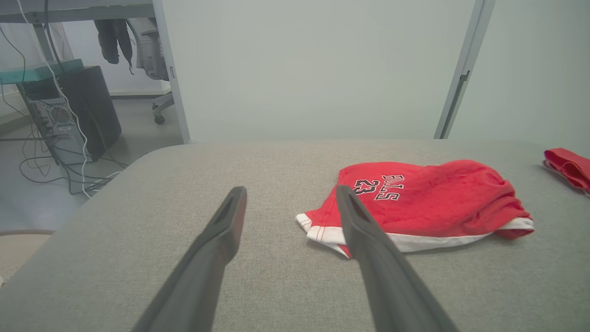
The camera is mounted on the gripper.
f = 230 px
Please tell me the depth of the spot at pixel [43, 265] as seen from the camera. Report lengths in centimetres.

25.1 cm

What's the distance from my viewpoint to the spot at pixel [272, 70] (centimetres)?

76.0 cm

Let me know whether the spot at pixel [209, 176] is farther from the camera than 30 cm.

Yes

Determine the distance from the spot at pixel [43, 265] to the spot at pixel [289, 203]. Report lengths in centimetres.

30.7 cm

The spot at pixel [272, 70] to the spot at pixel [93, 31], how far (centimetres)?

298.9 cm

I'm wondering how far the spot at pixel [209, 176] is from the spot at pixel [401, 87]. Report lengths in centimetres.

74.1 cm

